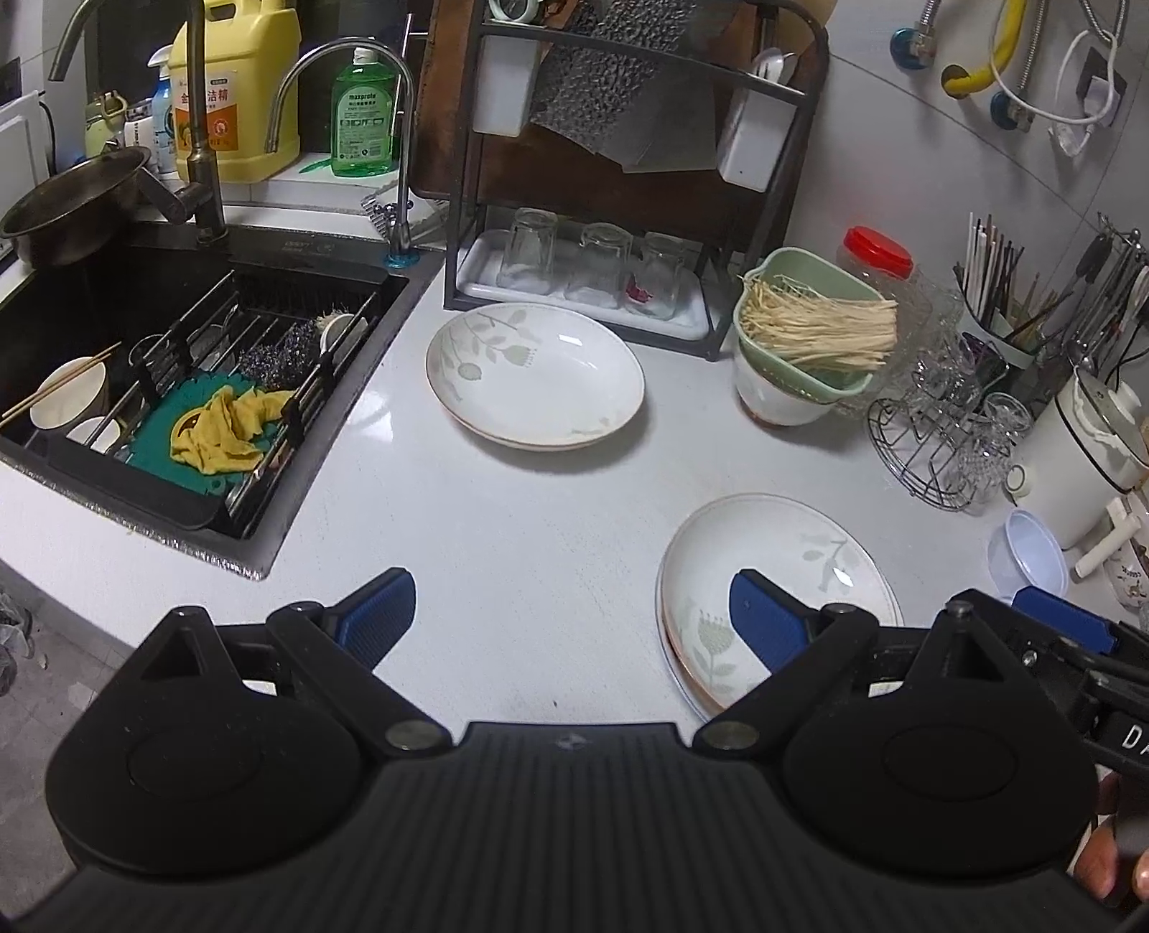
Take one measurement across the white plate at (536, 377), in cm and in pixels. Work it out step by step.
Physical size ≈ 18.4 cm
Edges: (426, 362), (644, 392)
Size in pixels = sqrt((644 - 426)^2 + (392 - 362)^2) = 220 px
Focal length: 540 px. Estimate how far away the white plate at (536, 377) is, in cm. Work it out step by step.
Distance from the camera = focal length * physical size / size in pixels = 540 * 18.4 / 220 = 45.2 cm
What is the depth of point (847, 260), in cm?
54.7
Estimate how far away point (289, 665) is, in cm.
7.7
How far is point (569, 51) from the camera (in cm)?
35.1
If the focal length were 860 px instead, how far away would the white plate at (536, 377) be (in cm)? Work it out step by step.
Distance from the camera = focal length * physical size / size in pixels = 860 * 18.4 / 220 = 71.9 cm
